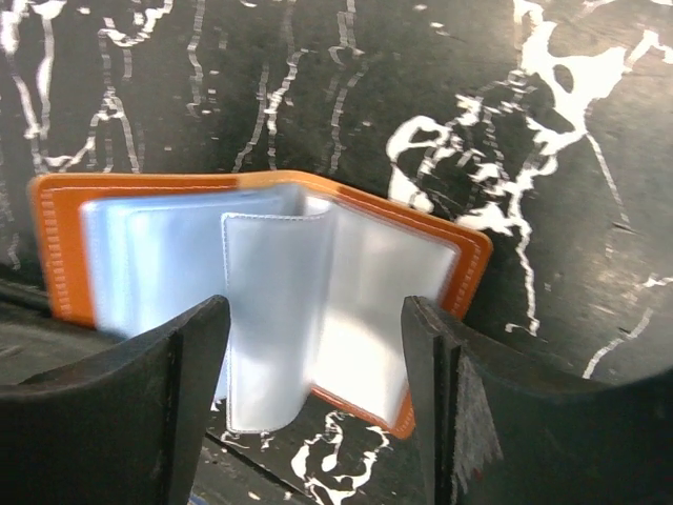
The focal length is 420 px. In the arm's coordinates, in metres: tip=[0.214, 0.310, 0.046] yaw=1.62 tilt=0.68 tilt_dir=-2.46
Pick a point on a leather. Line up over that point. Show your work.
Leather: pixel (59, 194)
Spot straight below the gripper: (335, 284)
Offset right in the picture: about -0.058 m
Offset up in the picture: about 0.043 m
Picture right, in the arm's axes = (cos(yaw), sin(yaw)) = (cos(1.62), sin(1.62)) = (-0.049, 0.999)
Picture up, in the arm's axes = (-sin(yaw), cos(yaw)) = (-0.999, -0.049)
Move = offset right * picture right + offset up * picture up = -0.058 * (-0.049, 0.999) + 0.043 * (-0.999, -0.049) = (-0.040, -0.060) m
New position = tip + move = (0.214, 0.310) + (-0.040, -0.060) = (0.174, 0.250) m
Length of the move = sqrt((-0.040)^2 + (-0.060)^2) = 0.072 m
Lined up before the move (within 0.02 m)? 0.072 >= 0.02, so no
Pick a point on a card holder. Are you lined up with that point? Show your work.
Card holder: pixel (389, 251)
Spot straight below the gripper: (335, 284)
Offset right in the picture: about 0.020 m
Offset up in the picture: about 0.015 m
Picture right, in the arm's axes = (cos(yaw), sin(yaw)) = (cos(1.62), sin(1.62)) = (-0.049, 0.999)
Picture up, in the arm's axes = (-sin(yaw), cos(yaw)) = (-0.999, -0.049)
Move = offset right * picture right + offset up * picture up = 0.020 * (-0.049, 0.999) + 0.015 * (-0.999, -0.049) = (-0.016, 0.019) m
New position = tip + move = (0.214, 0.310) + (-0.016, 0.019) = (0.198, 0.329) m
Length of the move = sqrt((-0.016)^2 + 0.019^2) = 0.025 m
Lined up (within 0.02 m)? 0.025 >= 0.02, so no
